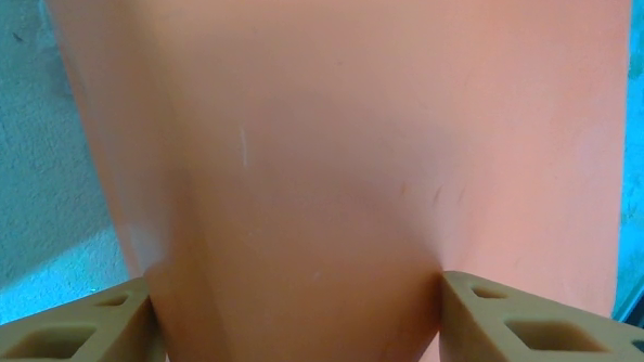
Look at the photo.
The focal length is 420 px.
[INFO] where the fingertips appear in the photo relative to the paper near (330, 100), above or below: below
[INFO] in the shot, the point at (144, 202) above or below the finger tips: above
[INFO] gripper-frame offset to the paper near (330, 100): 5 mm right; 49 mm up; 8 mm back
